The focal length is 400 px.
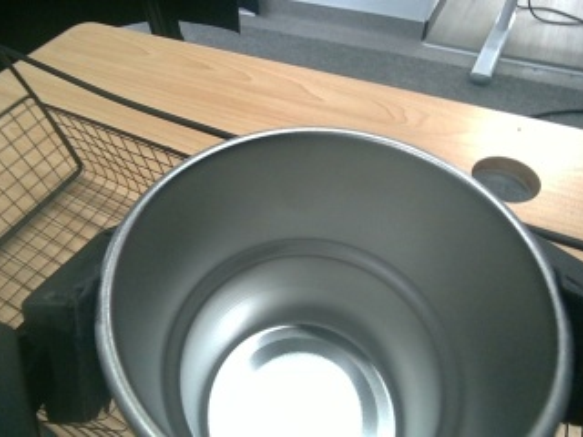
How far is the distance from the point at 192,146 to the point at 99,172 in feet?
0.28

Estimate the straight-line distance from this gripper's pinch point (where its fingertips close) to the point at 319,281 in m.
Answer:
0.01

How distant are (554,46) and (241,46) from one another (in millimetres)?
1306

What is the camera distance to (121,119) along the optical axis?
0.39 meters

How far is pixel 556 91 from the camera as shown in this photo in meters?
1.49

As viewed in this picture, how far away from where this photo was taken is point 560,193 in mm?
306

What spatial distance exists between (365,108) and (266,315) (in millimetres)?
310

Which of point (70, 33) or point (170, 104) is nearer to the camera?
point (170, 104)

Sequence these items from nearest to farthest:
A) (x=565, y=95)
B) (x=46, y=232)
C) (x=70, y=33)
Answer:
(x=46, y=232)
(x=70, y=33)
(x=565, y=95)

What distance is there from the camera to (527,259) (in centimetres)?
7.5

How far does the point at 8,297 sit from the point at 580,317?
12.55 inches

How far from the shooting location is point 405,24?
170.6 centimetres

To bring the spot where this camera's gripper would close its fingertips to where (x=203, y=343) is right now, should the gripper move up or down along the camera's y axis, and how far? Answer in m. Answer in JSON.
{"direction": "down", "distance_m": 0.025}

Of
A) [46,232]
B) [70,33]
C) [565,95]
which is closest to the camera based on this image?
[46,232]

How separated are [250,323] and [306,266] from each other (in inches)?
0.91

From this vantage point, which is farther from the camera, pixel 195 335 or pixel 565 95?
pixel 565 95

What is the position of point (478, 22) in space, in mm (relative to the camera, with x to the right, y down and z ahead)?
(820, -862, 1761)

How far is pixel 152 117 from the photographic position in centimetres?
38.7

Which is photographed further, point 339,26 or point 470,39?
point 339,26

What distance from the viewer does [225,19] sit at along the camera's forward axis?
1.34m

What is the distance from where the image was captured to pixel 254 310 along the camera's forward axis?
112 mm

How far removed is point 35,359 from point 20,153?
0.37 m

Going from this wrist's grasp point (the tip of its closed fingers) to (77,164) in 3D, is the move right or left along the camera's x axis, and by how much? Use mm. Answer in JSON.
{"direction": "left", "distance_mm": 190}

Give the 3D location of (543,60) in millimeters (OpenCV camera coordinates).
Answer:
(973, -609, 1556)

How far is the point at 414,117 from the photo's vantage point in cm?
37.0

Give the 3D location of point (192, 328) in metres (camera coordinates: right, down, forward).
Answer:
(-0.024, 0.027, 0.095)

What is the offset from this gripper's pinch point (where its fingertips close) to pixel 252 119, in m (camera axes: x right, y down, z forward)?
(-0.042, -0.102, 0.266)
